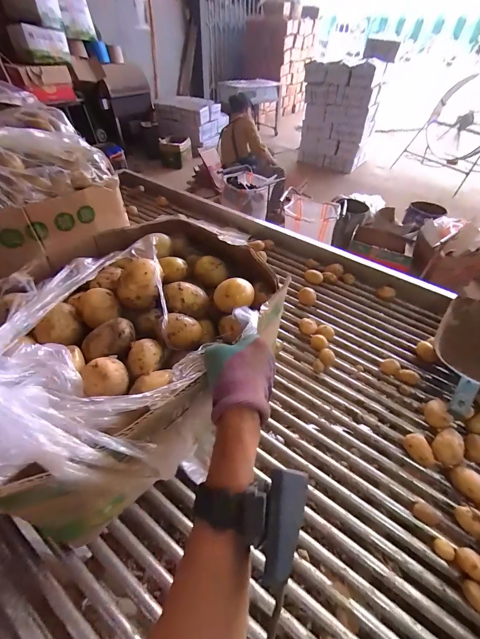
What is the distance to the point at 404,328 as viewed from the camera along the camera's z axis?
0.736m

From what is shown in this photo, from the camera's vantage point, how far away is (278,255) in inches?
37.57

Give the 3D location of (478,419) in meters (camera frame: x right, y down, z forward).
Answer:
(0.454, 0.191, 0.540)

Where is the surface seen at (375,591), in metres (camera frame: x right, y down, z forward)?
(0.190, 0.383, 0.399)

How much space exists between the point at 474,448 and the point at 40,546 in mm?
723

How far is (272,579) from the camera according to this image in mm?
189

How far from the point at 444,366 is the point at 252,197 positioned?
136.7cm

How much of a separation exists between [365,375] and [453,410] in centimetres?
16.8

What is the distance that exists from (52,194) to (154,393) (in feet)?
1.474

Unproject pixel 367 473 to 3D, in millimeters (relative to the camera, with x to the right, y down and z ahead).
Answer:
(225, 274, 504)

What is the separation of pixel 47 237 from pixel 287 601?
2.306ft

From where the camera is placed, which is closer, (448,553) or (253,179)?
(448,553)

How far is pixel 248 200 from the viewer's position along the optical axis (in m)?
1.680

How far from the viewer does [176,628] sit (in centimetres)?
19.6

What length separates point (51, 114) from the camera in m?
0.758

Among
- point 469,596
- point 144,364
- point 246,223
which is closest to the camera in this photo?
point 144,364

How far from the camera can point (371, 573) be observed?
0.414 m

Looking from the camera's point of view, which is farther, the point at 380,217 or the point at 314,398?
the point at 380,217

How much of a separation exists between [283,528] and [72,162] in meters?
0.667

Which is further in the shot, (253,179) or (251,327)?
(253,179)

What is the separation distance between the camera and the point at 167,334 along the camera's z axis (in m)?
0.367

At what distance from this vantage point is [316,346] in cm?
67.2

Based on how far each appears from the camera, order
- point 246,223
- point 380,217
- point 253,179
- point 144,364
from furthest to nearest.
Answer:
point 380,217
point 253,179
point 246,223
point 144,364
